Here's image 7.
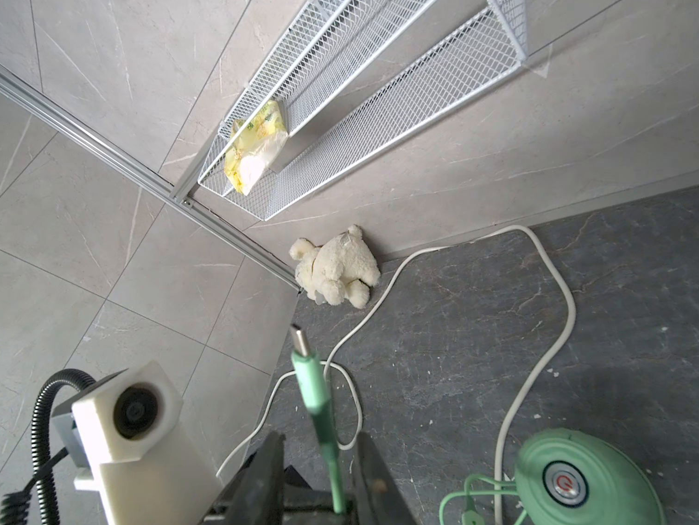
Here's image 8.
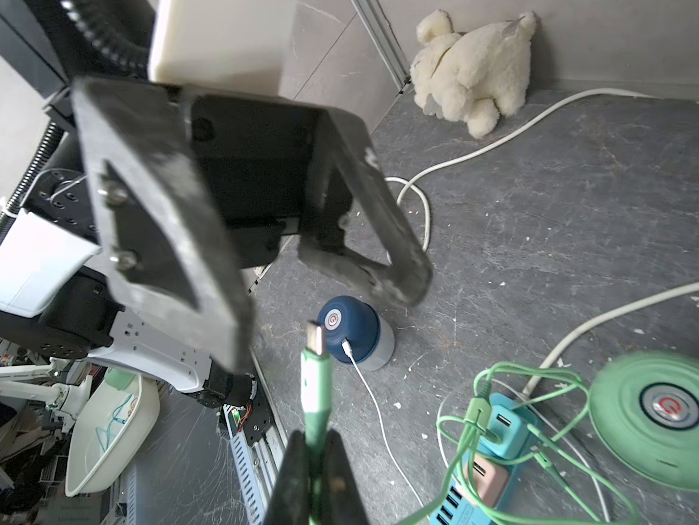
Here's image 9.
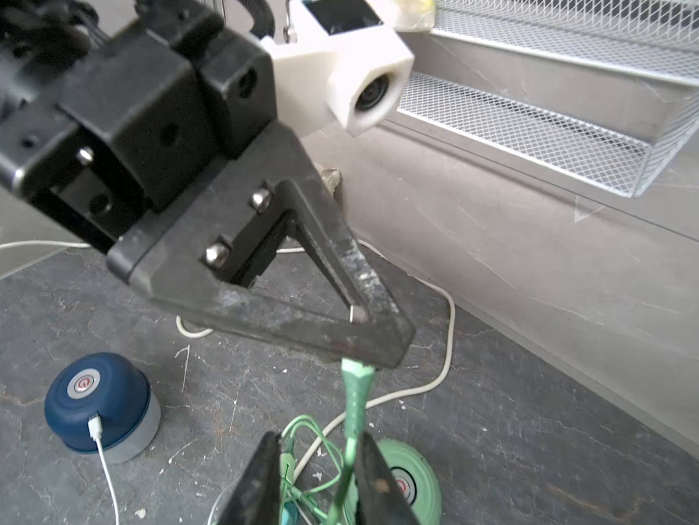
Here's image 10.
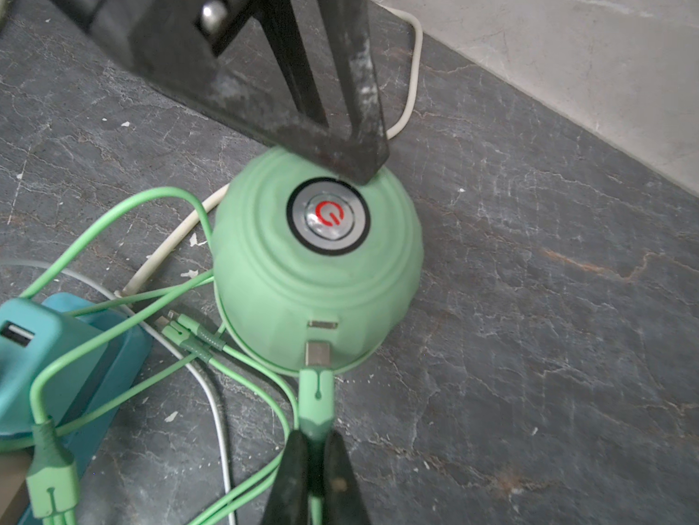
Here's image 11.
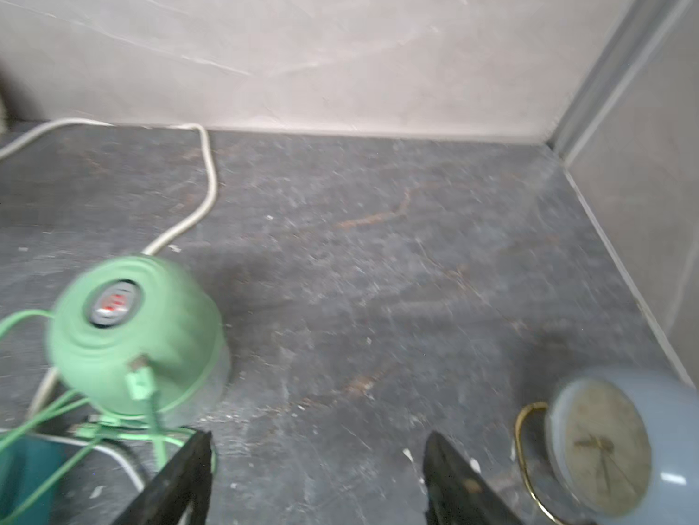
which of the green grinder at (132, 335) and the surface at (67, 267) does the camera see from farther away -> surface at (67, 267)
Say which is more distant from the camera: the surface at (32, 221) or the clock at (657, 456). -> surface at (32, 221)
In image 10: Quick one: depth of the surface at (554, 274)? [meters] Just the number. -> 0.264
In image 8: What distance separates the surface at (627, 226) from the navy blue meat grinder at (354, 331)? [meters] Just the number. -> 0.345
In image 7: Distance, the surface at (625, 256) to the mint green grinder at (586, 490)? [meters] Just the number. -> 0.277
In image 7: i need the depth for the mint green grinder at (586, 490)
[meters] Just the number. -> 0.243
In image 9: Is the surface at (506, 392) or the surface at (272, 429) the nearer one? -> surface at (272, 429)
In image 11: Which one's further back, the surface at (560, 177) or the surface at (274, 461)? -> surface at (560, 177)
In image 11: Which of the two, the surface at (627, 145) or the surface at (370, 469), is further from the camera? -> surface at (627, 145)
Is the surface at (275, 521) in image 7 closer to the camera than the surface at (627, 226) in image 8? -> yep
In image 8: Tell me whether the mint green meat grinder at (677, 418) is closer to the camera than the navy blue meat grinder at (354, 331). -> yep
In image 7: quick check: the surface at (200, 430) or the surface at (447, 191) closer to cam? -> surface at (447, 191)
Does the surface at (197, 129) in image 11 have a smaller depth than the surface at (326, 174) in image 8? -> nope
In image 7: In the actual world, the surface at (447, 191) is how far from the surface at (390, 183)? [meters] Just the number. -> 0.097
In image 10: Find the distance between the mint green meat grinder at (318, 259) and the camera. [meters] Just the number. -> 0.099
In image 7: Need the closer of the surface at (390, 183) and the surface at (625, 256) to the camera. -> surface at (625, 256)
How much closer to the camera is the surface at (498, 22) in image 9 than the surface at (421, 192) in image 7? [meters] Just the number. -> 0.225
